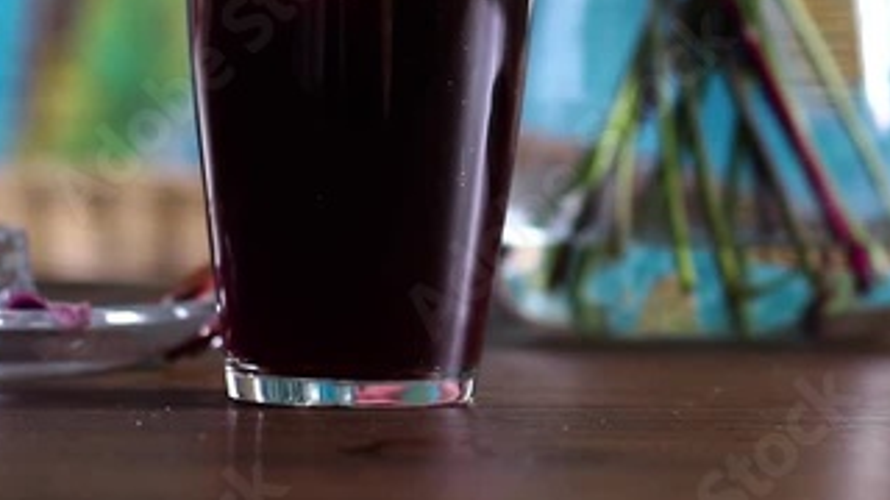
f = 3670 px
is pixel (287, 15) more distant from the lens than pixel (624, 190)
no
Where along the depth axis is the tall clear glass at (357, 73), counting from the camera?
In camera coordinates, the tall clear glass at (357, 73) has a depth of 0.851 m.
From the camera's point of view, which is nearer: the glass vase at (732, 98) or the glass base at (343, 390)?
Of the glass vase at (732, 98) and the glass base at (343, 390), the lower depth value goes to the glass base.
